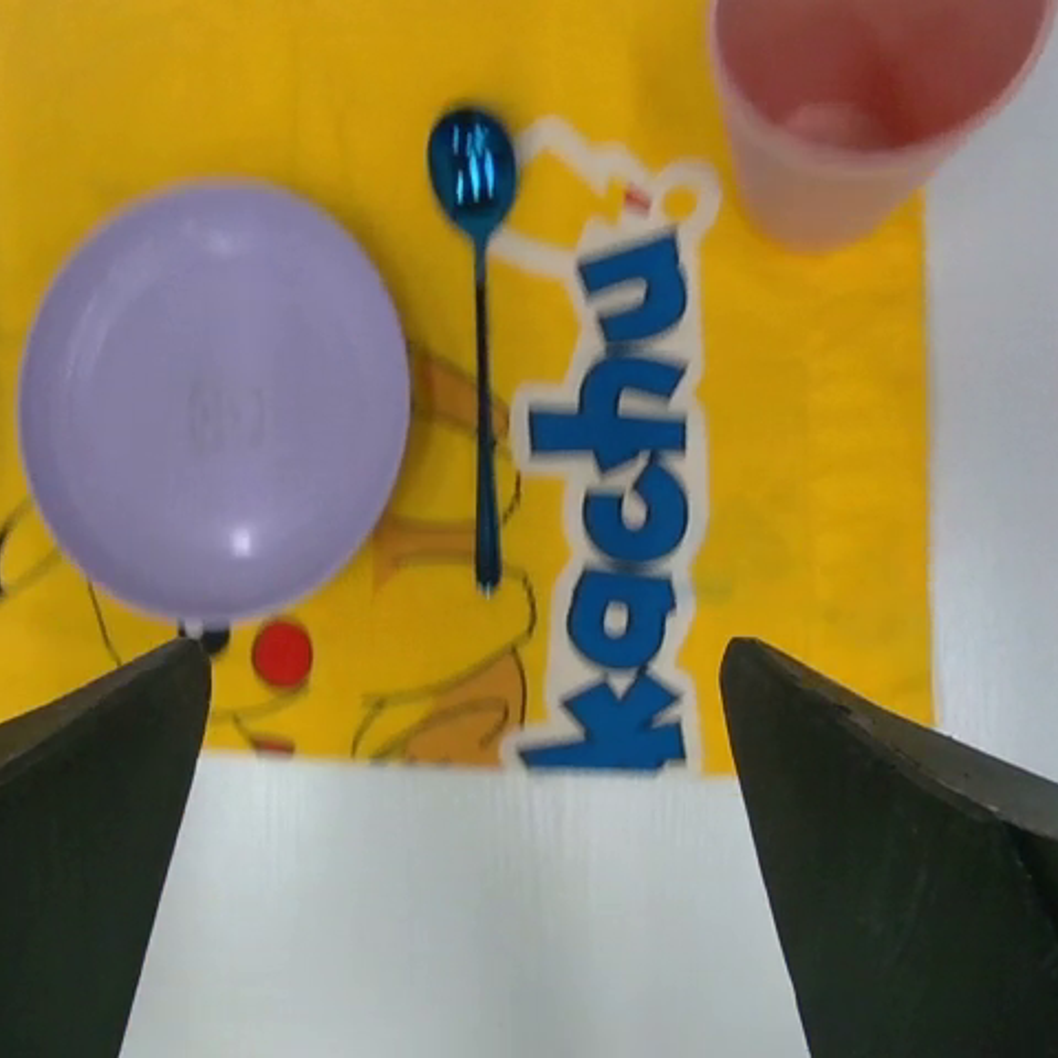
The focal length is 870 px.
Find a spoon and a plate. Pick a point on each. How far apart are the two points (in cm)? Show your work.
Spoon: at (472, 164), depth ≈ 36.0 cm
Plate: at (217, 375), depth ≈ 41.1 cm
Offset across the image ≈ 14.6 cm
Depth offset = 41.1 - 36.0 = 5.1 cm
Straight-line distance = sqrt(offset across the image^2 + depth offset^2) = sqrt(14.6^2 + 5.1^2) = 15.5 cm
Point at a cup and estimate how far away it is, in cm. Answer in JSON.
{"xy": [849, 98], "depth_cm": 34.0}
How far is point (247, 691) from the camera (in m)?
0.415
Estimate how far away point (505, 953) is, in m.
0.390
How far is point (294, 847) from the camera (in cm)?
41.3
